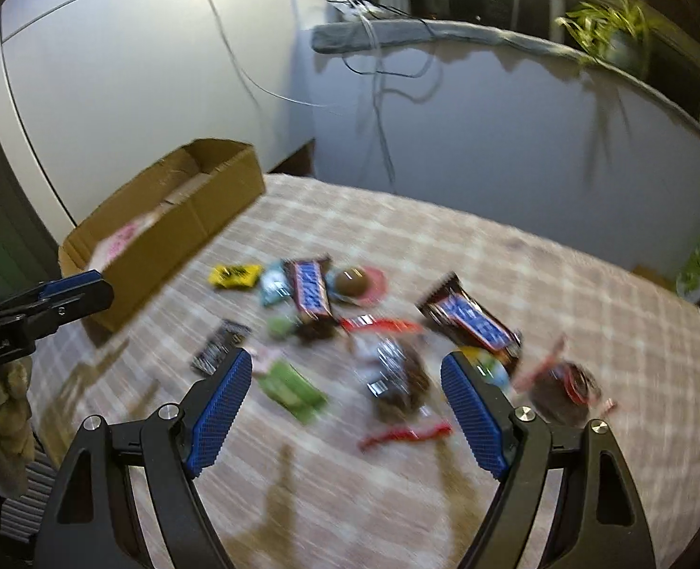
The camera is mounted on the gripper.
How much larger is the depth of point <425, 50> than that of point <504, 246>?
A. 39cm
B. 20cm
B
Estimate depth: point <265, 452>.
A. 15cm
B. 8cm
A
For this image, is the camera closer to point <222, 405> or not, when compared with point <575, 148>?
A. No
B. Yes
B
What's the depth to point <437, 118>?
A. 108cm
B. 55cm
B
